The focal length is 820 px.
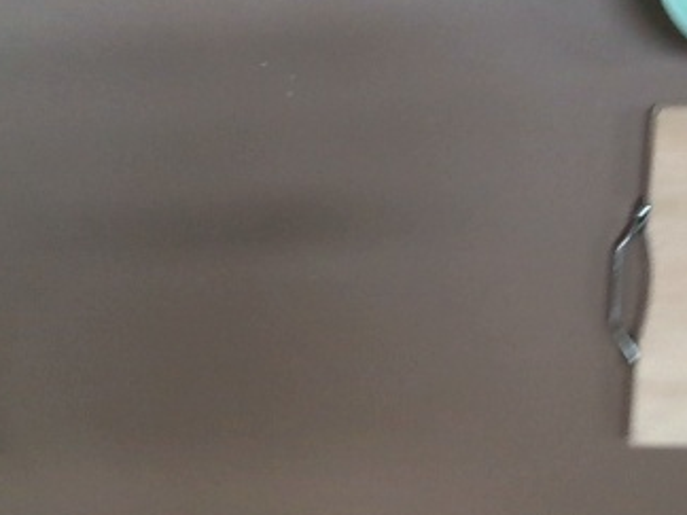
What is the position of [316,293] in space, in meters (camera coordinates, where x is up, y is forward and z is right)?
(-0.025, 0.570, -0.018)

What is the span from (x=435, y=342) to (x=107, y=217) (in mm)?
243

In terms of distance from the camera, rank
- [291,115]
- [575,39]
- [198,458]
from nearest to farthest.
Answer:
1. [575,39]
2. [291,115]
3. [198,458]

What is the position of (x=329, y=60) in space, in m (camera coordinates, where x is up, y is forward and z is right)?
(0.124, 0.514, -0.008)

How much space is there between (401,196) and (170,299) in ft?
0.594

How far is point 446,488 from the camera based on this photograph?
613 mm

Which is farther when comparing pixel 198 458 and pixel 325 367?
pixel 198 458

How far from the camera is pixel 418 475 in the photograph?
61.1 centimetres

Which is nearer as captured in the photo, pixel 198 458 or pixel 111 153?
pixel 111 153

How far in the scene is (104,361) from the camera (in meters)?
0.608

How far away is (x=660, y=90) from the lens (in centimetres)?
49.9

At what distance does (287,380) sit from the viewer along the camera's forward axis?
1.957 ft

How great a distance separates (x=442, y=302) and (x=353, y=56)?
17.5 centimetres

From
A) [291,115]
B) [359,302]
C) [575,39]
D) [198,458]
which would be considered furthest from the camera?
[198,458]

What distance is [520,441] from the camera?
1.942 feet

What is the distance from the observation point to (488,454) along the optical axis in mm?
598

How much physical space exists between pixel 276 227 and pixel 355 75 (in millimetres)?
116

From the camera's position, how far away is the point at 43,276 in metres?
0.590

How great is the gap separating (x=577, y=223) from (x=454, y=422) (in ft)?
0.557

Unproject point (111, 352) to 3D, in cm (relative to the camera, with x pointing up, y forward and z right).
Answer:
(-7.0, 60.5, -17.0)

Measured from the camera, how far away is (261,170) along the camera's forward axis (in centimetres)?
54.3

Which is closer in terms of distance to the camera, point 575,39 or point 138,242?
point 575,39

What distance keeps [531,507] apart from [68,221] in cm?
39.4
